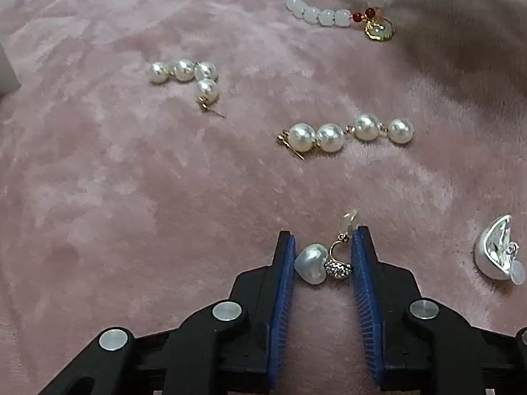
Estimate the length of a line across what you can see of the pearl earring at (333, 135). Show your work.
Actual span ≈ 5.9 cm
Edge pixels: (280, 143), (412, 125)
Apparent span = √((412 − 280)² + (143 − 125)²) = 133 px
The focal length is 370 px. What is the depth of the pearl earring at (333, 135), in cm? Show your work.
Depth = focal length × actual span / apparent span = 370 × 5.9 / 133 = 16.4 cm
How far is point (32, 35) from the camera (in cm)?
22.5
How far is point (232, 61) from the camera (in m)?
0.191
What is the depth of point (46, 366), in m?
0.089
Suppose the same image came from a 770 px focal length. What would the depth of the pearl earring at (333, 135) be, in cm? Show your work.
Depth = focal length × actual span / apparent span = 770 × 5.9 / 133 = 34.2 cm
